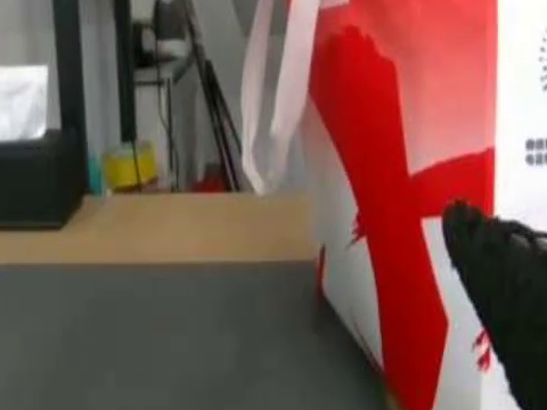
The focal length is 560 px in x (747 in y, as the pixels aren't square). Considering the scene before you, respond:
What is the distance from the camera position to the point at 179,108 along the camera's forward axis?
227.5 centimetres

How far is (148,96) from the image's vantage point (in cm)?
191.3

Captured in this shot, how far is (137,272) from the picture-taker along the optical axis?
625mm

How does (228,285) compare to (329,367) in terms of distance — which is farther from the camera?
(228,285)

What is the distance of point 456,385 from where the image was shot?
35.0cm

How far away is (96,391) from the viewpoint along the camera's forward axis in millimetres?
427

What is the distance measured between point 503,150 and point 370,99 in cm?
7.8

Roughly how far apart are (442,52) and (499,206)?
0.231 feet

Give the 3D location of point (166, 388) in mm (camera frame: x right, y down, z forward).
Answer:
(-86, 111, 433)

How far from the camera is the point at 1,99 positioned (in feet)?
2.556

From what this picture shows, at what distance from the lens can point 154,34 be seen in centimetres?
240.6

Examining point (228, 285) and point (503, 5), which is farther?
point (228, 285)

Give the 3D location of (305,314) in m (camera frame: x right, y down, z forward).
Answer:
(0.029, 0.081, 0.552)

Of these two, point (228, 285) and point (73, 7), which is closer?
point (228, 285)

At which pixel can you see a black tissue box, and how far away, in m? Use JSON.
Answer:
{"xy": [5, 177], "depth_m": 0.724}

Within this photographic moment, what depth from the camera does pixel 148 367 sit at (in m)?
0.460

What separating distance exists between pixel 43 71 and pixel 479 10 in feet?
2.130

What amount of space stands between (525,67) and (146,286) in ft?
1.309
